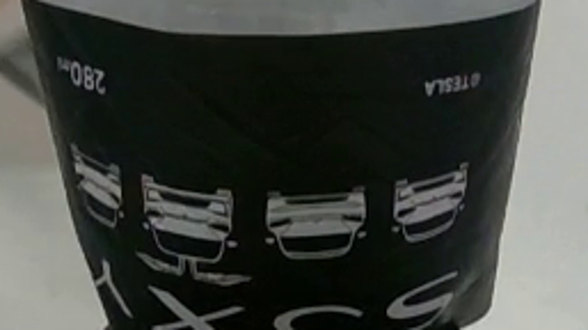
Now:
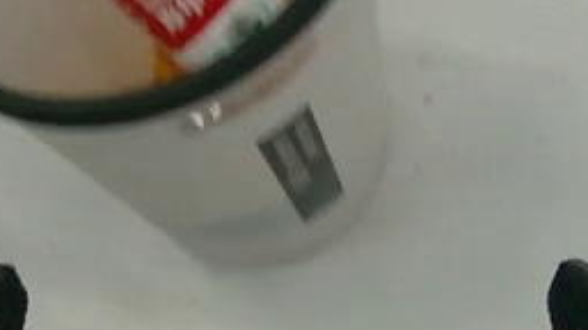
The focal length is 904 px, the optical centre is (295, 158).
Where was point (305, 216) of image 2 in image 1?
hidden
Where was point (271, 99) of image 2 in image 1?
out of view
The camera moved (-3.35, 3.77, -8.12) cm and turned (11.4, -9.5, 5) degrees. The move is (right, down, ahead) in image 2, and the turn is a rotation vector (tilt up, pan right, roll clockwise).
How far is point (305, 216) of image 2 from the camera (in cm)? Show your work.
Same point in image 1: hidden, so can't triangulate
Estimated depth: about 46.9 cm
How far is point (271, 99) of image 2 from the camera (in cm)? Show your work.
Same point in image 1: out of view, so can't triangulate
Estimated depth: about 33.6 cm
